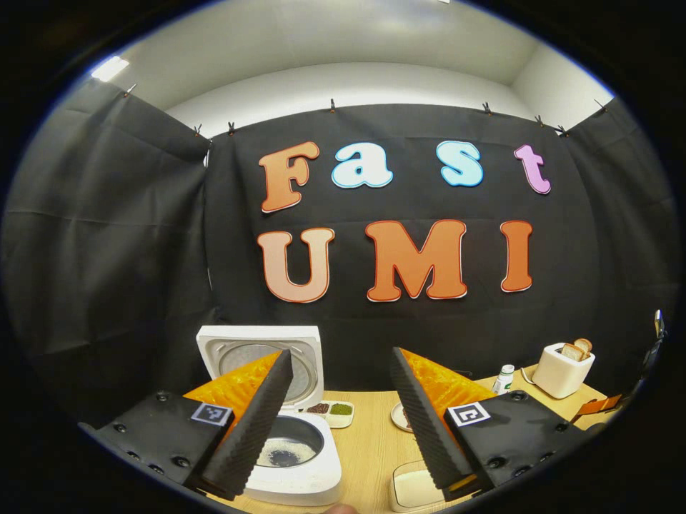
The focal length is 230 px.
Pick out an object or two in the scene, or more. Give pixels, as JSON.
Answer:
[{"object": "rice cooker", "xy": [294, 446]}]

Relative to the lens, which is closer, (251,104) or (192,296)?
(192,296)

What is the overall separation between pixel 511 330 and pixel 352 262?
750 mm

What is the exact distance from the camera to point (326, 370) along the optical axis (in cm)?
87.9

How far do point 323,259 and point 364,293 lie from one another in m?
0.222

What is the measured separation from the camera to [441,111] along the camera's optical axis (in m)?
0.781

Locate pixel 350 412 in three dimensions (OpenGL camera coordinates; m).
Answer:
(0.029, -0.605, -0.615)

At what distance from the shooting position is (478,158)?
2.434 ft

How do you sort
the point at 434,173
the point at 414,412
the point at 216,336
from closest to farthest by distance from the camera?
the point at 414,412 → the point at 216,336 → the point at 434,173

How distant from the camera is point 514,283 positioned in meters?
0.703

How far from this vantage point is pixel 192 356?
30.32 inches

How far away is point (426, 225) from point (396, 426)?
0.799 meters

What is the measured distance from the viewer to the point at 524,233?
0.693 metres

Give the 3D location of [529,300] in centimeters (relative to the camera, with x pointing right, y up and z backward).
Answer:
(75.9, -19.6, -68.7)

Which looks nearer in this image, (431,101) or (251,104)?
(431,101)

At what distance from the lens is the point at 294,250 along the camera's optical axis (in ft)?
3.078

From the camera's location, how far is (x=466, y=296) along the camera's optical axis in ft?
2.482

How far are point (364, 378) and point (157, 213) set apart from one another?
115.1cm
